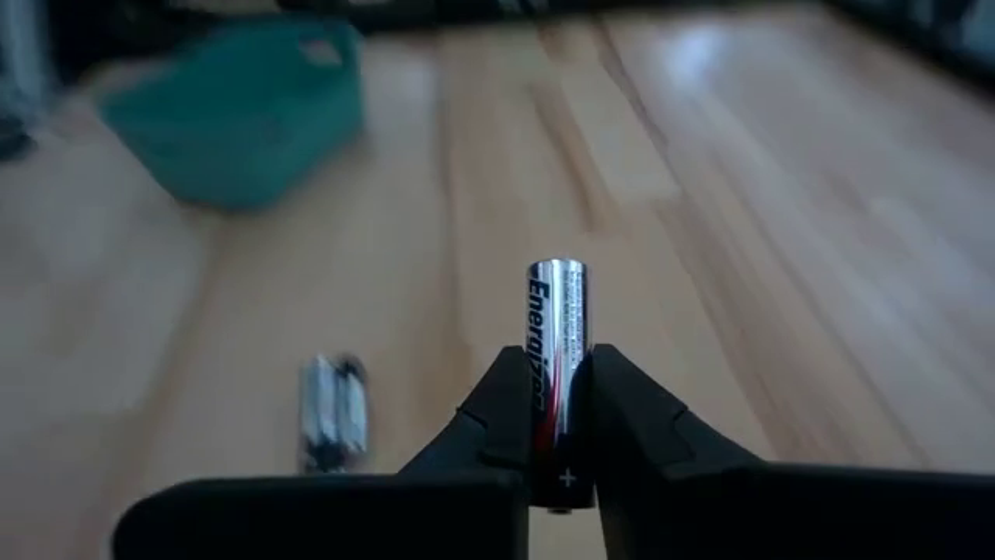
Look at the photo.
Prompt: If the camera had to dodge the silvery battery at (x=333, y=389), which way should it dodge, right or left?
Response: right

Prompt: Someone facing the camera is told to glance toward the silvery battery at (x=333, y=389). With 12 o'clock straight ahead, should they glance nearer 3 o'clock or 9 o'clock?
Response: 3 o'clock

Prompt: With fake shallow focus locked on the nearest part of the scene, which of the silver-and-black battery at (x=557, y=339) or the silvery battery at (x=333, y=389) would look softer?
Response: the silvery battery

